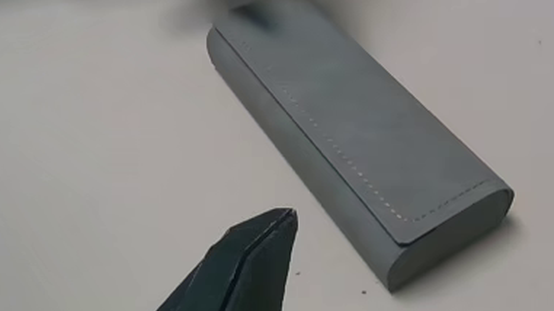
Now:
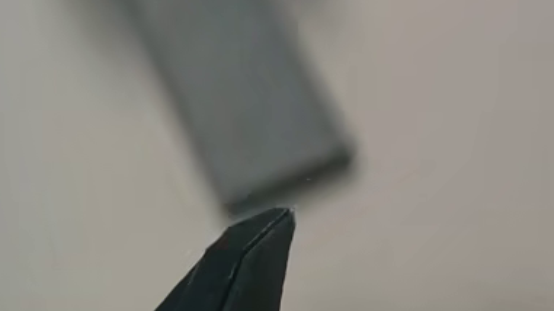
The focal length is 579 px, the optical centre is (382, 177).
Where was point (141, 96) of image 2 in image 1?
[287, 183]
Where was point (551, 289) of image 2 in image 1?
out of view
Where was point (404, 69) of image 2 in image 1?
[531, 125]
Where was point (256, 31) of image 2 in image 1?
[390, 98]
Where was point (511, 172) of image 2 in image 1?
out of view
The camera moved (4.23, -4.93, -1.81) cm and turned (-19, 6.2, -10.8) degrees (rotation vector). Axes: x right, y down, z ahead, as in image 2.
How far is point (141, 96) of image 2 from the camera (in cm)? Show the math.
Same point in image 1: (287, 183)
Lens distortion: small
Corrected for the turn = (287, 183) rotated by (19, -6.2, 10.8) degrees = (233, -43)
Disparity in y = -43 - 96 = -139 px
Pixels from centre = -43 - 177 = -220 px
Depth = (focal length × move down - pixels from centre × move ahead) / disparity = (579 × (-4.93) - (-220) × (-1.81)) / (-139) = (-2854.47 - 398.2) / (-139) = -3252.67 / (-139) = 23.4 cm
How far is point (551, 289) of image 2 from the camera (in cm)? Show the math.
Same point in image 1: out of view, so can't triangulate
Depth by eye ≈ 25.4 cm
